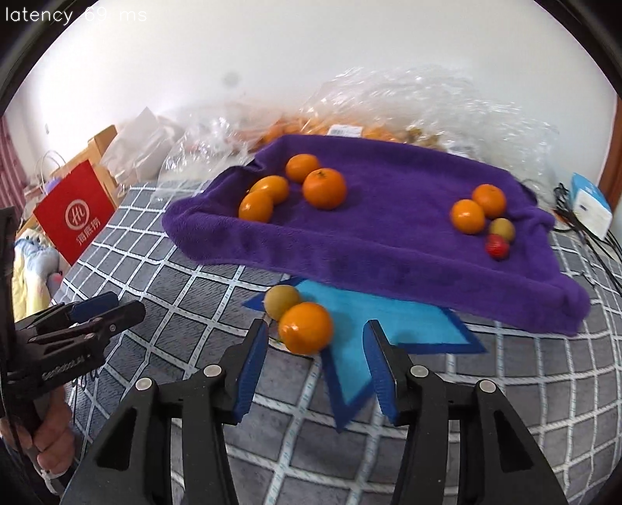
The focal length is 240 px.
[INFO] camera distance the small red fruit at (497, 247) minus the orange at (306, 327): 0.032 metres
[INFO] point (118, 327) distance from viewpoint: 0.126 metres
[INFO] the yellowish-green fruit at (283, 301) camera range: 0.151 metres
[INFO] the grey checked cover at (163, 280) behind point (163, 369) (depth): 0.054 metres
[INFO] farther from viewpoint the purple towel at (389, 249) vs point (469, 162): Point (469, 162)
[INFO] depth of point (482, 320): 0.143 metres
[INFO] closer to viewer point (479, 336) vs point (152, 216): Point (479, 336)
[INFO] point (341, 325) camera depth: 0.155 metres
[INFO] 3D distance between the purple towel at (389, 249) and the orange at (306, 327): 0.070 metres
